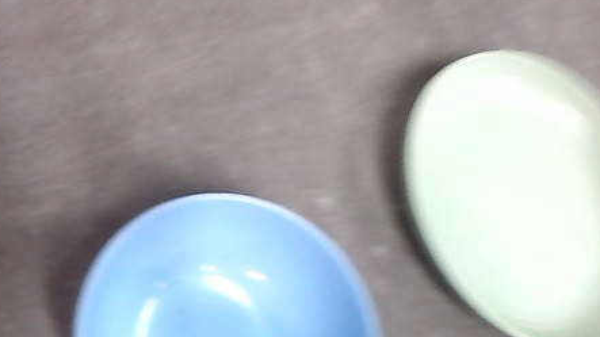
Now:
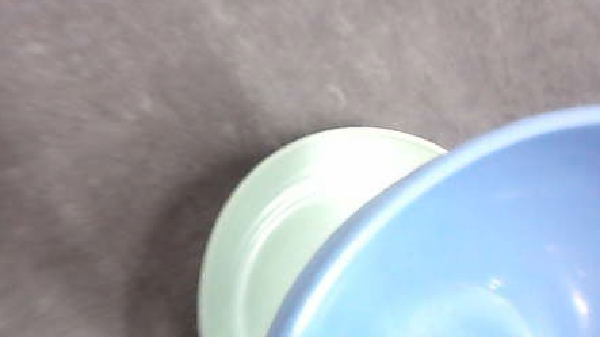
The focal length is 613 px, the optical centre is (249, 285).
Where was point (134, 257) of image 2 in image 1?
[359, 110]
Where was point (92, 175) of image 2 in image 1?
[338, 46]
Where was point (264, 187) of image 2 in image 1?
[462, 80]
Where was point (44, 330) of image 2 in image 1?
[295, 140]
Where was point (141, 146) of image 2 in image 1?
[372, 36]
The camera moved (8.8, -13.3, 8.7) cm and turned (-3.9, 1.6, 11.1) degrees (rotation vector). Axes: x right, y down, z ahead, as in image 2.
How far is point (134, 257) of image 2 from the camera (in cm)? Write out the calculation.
Same point in image 1: (359, 110)
Lens distortion: small
With the camera's turn undone = (359, 110) rotated by (3.9, -1.6, -11.1) degrees = (303, 48)
Disparity in y = 48 - 257 = -209 px
Pixels from centre = 48 - 285 = -237 px
Depth = (focal length × move down - pixels from centre × move ahead) / disparity = (613 × (-13.3) - (-237) × 8.7) / (-209) = (-8152.9 - (-2061.9)) / (-209) = -6091 / (-209) = 29.1 cm
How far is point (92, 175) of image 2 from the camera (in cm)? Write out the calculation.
Same point in image 1: (338, 46)
Lens distortion: small
With the camera's turn undone = (338, 46) rotated by (3.9, -1.6, -11.1) degrees = (270, -14)
Disparity in y = -14 - 175 = -189 px
Pixels from centre = -14 - 285 = -299 px
Depth = (focal length × move down - pixels from centre × move ahead) / disparity = (613 × (-13.3) - (-299) × 8.7) / (-189) = (-8152.9 - (-2601.3)) / (-189) = -5551.6 / (-189) = 29.4 cm
